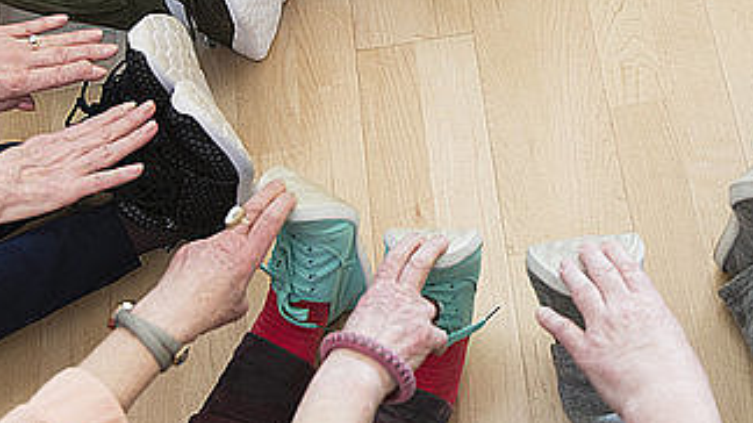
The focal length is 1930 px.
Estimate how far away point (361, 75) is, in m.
2.28
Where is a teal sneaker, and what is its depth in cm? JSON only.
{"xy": [314, 252], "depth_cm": 199.1}
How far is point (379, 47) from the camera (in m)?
2.30
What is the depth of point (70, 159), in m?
1.94
